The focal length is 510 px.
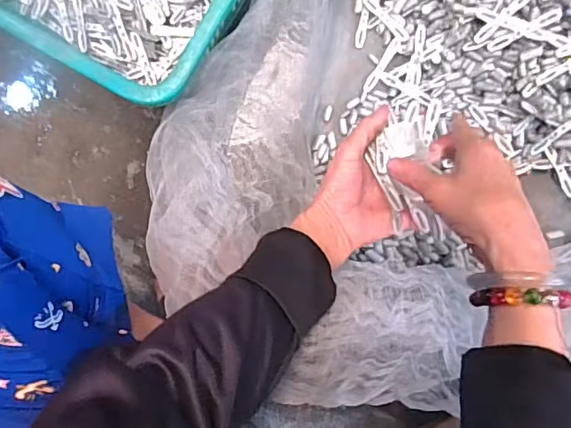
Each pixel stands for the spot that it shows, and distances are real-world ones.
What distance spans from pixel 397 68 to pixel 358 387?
1.139 ft

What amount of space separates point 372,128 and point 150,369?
0.275m

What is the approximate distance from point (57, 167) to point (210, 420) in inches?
16.24

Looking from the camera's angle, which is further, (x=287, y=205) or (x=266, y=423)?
(x=266, y=423)

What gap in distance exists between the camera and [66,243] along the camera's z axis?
0.342m

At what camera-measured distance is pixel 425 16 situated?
57.3 cm

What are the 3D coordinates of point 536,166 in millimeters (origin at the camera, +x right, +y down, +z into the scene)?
(271, -51, 572)

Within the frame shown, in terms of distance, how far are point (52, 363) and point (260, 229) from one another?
0.205 m

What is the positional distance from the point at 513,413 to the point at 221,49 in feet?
1.358

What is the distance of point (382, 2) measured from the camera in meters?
0.586

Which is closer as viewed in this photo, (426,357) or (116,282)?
(116,282)

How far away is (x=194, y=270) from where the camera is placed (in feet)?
1.383

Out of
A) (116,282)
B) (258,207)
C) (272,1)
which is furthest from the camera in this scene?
(272,1)

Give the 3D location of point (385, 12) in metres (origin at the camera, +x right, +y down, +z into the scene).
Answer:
(0.111, -0.229, 0.584)

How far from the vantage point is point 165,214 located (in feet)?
1.473

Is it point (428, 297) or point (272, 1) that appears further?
point (272, 1)

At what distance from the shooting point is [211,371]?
30.9 centimetres

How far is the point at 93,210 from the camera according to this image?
0.391 m

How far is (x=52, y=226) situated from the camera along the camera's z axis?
0.346 m

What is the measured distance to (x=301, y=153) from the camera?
0.522 metres

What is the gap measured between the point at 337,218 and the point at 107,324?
203mm

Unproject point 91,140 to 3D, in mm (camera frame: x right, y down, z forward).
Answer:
(-234, -88, 594)

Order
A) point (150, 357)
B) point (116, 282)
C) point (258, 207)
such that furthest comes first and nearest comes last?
1. point (258, 207)
2. point (116, 282)
3. point (150, 357)
